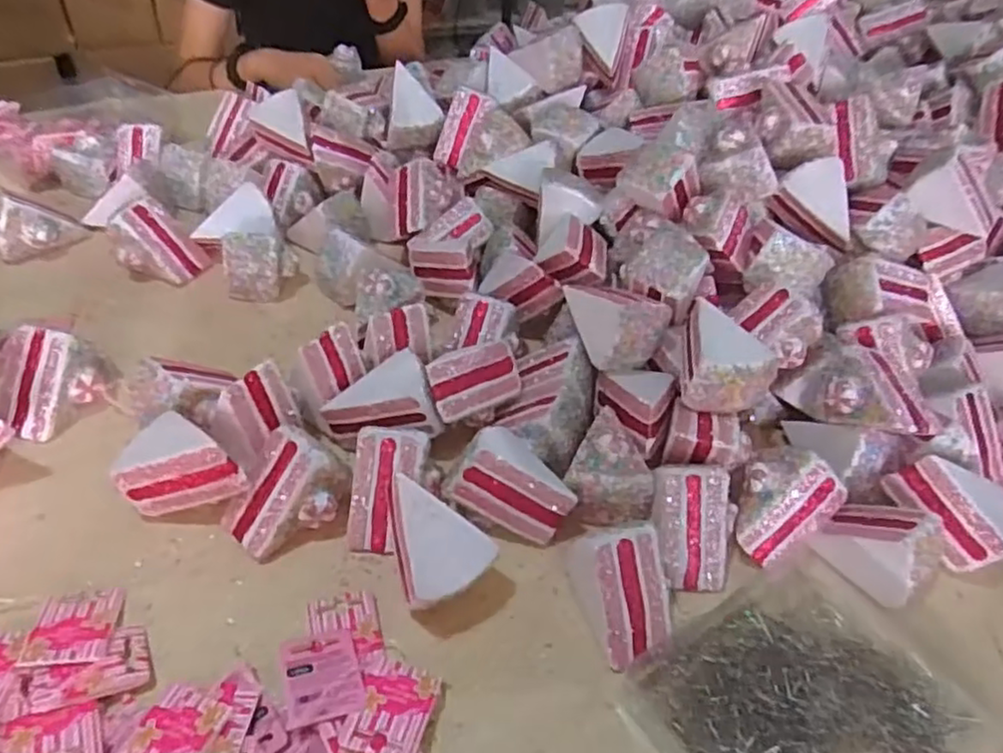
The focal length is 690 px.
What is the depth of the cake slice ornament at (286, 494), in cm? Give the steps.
Edge pixels: (322, 443), (255, 560)
Physical size ≈ 10.1 cm
Size in pixels = sqrt((322 - 255)^2 + (560 - 443)^2) = 135 px
Depth = focal length * physical size / size in pixels = 690 * 10.1 / 135 = 51.6 cm
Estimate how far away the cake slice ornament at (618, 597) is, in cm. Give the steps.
Edge pixels: (591, 532), (621, 671)
Physical size ≈ 10.1 cm
Size in pixels = sqrt((621 - 591)^2 + (671 - 532)^2) = 142 px
Depth = focal length * physical size / size in pixels = 690 * 10.1 / 142 = 49.1 cm
